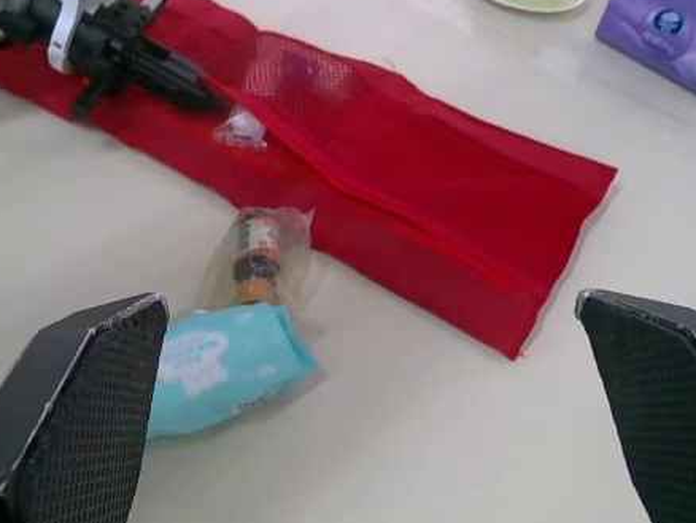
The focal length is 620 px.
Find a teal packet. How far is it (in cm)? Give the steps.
Pixel: (229, 360)
Endpoints: (197, 314), (238, 416)
Apparent size = √((238 - 197)² + (416 - 314)²) = 110 px
True size ≈ 5.4 cm
Depth = focal length × true size / apparent size = 620 × 5.4 / 110 = 30.4 cm
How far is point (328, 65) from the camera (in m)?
0.462
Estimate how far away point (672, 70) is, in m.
0.522
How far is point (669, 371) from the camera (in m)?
0.078
